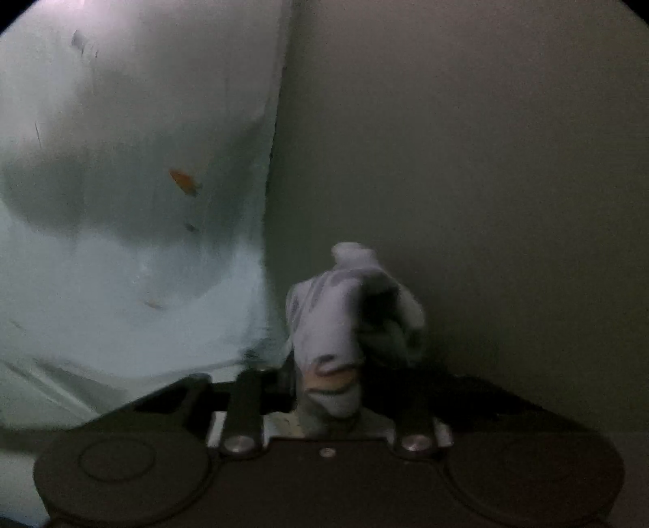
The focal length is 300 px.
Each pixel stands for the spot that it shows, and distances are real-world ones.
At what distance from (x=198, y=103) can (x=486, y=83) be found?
35.6 centimetres

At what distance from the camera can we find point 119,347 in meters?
0.806

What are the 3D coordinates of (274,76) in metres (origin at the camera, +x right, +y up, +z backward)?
(-0.074, 0.273, -0.330)

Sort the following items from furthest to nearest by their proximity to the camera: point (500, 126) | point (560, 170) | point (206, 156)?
point (206, 156)
point (500, 126)
point (560, 170)

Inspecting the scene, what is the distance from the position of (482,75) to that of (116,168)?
18.77 inches

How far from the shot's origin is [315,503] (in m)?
0.040

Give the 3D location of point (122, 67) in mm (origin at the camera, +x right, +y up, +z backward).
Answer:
(-256, 263, -231)

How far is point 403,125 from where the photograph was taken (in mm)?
177

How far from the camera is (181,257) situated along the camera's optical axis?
0.570m

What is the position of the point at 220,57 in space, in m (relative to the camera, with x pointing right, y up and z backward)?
(-0.135, 0.277, -0.278)

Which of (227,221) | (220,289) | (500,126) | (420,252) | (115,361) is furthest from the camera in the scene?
(115,361)

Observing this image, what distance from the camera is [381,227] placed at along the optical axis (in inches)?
8.73

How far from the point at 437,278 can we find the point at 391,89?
13.9cm

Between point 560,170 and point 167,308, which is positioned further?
point 167,308

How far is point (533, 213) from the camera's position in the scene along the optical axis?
4.24 inches

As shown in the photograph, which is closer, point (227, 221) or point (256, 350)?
point (227, 221)

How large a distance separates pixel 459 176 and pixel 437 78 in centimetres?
6.4

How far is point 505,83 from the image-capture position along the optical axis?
9.9cm

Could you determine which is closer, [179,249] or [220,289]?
[179,249]

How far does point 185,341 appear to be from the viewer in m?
0.874

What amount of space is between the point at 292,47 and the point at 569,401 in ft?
1.461

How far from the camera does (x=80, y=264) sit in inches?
19.11

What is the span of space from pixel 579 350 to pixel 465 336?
70 millimetres
